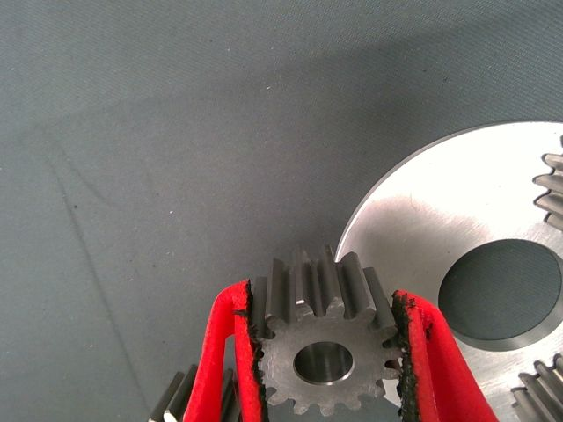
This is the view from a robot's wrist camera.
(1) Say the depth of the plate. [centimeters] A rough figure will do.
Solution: 14
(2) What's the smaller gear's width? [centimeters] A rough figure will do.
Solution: 3
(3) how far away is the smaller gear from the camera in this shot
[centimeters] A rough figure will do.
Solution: 9
